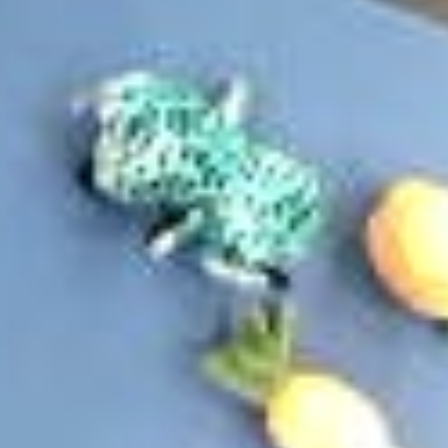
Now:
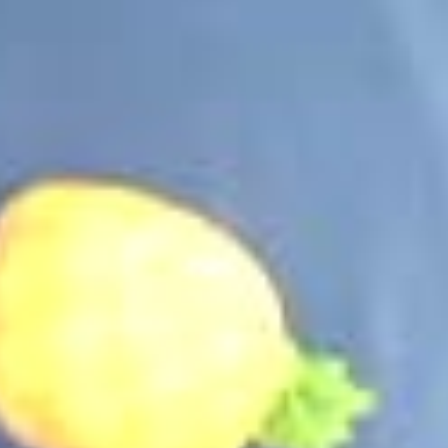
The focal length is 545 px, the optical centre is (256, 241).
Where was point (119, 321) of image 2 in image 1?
out of view
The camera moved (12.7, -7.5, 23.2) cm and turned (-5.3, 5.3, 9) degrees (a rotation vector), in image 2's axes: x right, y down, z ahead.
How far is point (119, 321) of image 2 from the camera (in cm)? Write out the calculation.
Same point in image 1: out of view, so can't triangulate
Depth ~ 13.4 cm
